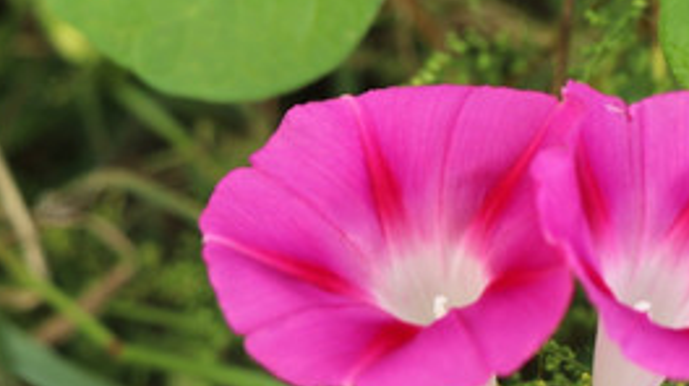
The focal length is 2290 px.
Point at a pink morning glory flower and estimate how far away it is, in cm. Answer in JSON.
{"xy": [395, 246], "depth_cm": 38.1}
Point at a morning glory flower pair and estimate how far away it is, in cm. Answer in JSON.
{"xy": [510, 246], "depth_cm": 36.9}
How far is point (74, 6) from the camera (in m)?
0.48
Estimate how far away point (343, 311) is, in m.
0.36
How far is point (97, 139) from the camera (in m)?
0.62
